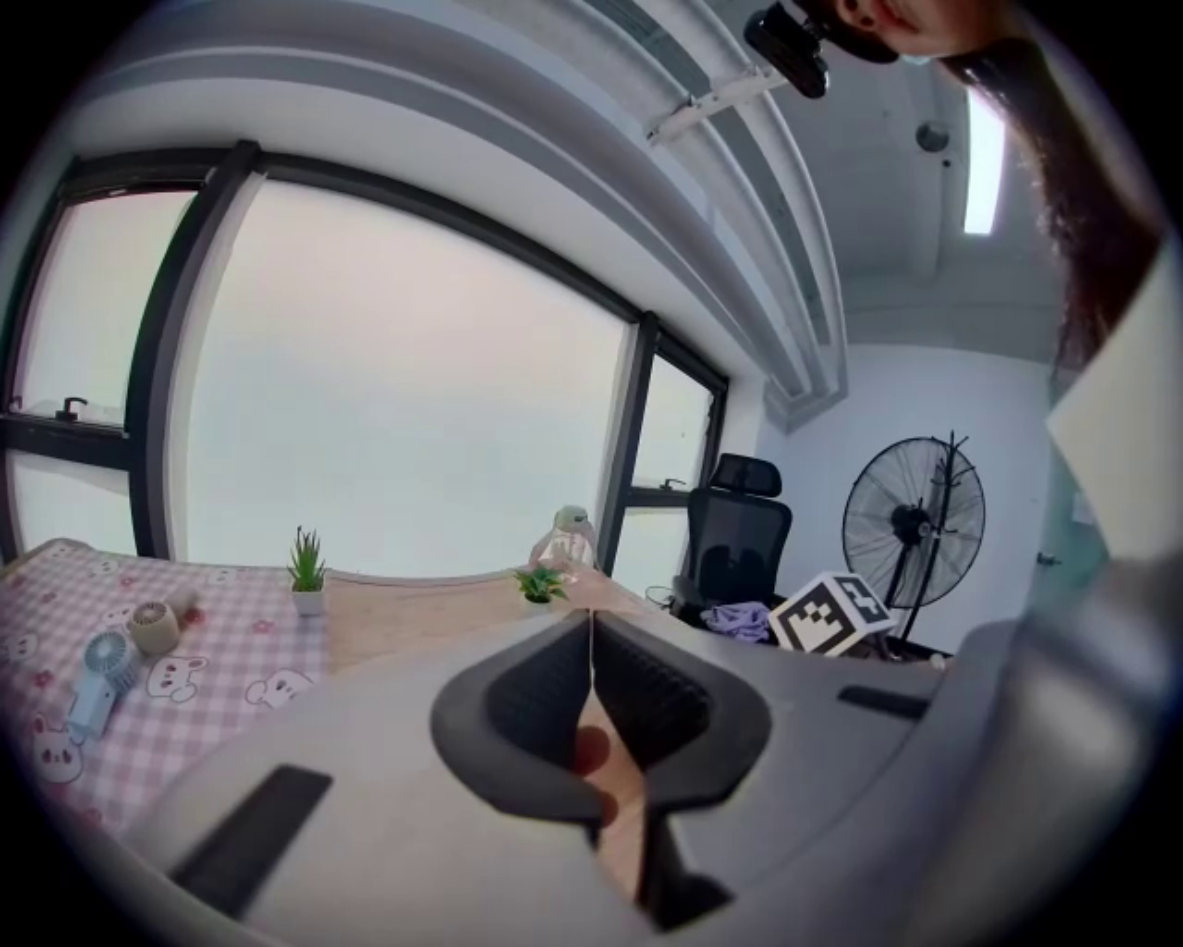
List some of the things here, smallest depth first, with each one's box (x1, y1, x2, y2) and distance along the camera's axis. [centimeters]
green potted plant: [514, 566, 567, 607], 48.3 cm
purple cloth: [701, 601, 769, 644], 98.4 cm
black office chair: [671, 453, 793, 627], 116.5 cm

